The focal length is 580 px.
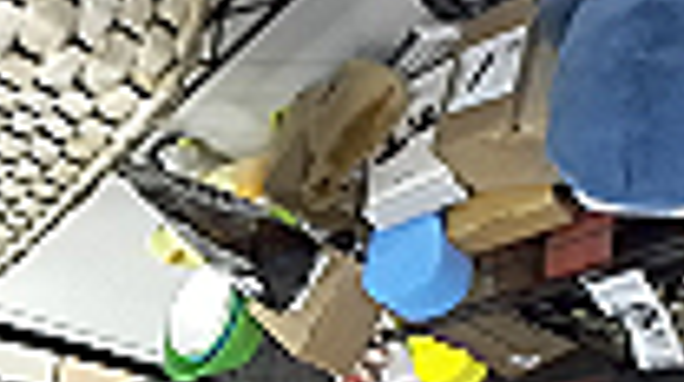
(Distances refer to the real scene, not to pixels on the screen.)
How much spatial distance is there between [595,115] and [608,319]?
1.546 ft

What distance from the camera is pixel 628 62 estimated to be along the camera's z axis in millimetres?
329

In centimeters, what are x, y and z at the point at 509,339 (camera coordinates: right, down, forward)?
(25.2, 22.2, 83.5)

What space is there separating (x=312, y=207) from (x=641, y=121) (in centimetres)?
44.6

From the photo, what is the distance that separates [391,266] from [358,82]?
25.3cm

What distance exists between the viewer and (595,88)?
33.2cm

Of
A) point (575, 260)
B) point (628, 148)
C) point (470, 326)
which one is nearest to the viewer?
point (628, 148)

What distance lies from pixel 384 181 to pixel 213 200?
190mm

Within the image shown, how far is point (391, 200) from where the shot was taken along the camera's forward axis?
0.637m

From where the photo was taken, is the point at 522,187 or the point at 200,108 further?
the point at 200,108

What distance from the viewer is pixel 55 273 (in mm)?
1547

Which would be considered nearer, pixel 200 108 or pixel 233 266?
pixel 233 266

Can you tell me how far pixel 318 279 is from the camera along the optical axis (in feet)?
2.252

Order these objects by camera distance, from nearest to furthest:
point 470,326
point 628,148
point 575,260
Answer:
point 628,148
point 575,260
point 470,326

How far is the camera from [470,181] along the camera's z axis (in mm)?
588

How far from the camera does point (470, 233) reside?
0.601m

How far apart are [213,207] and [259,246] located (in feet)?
0.213

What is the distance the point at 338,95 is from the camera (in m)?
0.751

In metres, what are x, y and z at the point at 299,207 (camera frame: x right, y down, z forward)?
(-0.055, 0.023, 0.757)

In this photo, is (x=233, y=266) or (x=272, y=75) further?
(x=272, y=75)

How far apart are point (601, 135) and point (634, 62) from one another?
4.4 cm

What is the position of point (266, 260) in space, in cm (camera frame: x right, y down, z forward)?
(-8.3, 7.7, 63.8)

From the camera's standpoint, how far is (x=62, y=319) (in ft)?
5.833
